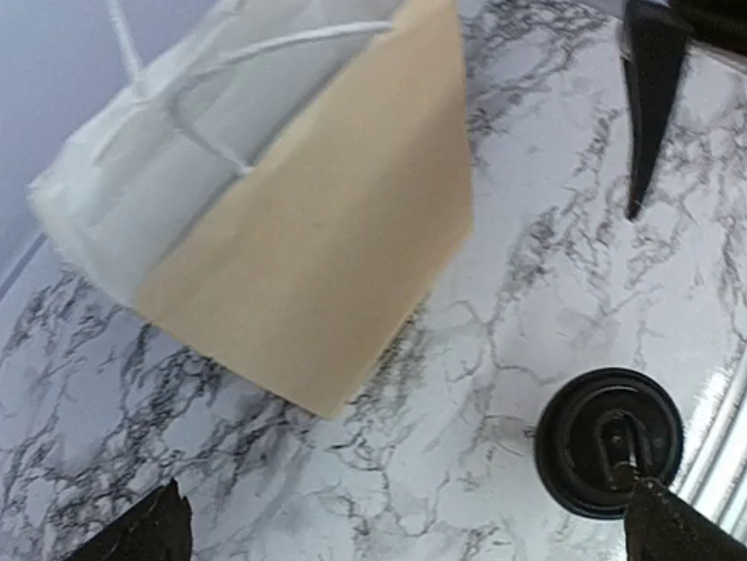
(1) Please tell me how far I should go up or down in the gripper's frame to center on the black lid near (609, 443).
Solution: Down 11.1 centimeters
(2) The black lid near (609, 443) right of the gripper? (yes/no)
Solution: Yes
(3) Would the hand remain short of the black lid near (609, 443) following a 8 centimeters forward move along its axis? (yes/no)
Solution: Yes
